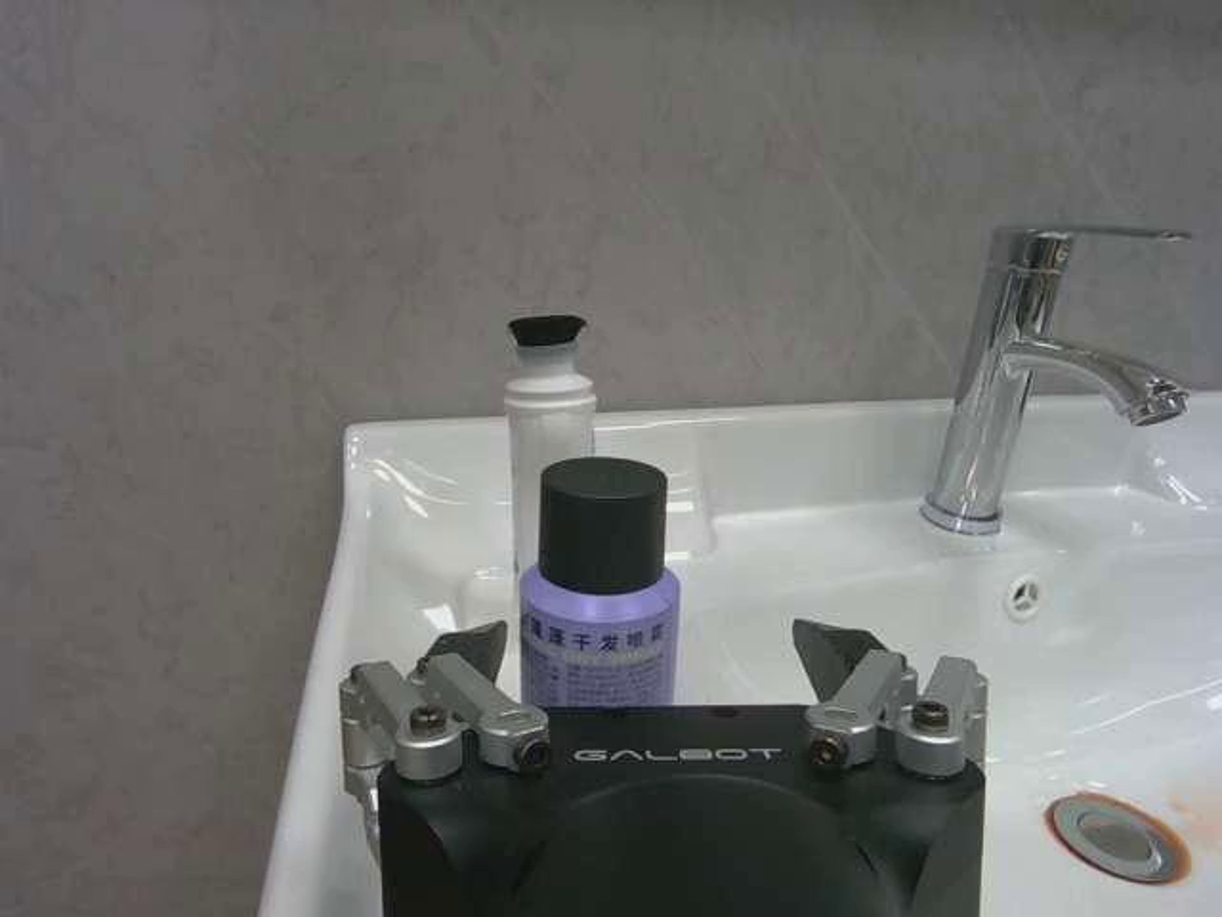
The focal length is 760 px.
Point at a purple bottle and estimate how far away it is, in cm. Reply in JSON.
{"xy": [600, 597], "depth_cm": 19.4}
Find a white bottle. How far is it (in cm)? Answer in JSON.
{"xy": [548, 400], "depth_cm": 31.1}
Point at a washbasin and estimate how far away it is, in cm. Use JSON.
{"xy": [1083, 610], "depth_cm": 47.6}
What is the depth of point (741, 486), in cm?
49.7
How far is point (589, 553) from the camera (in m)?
0.192
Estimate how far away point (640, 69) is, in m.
0.434
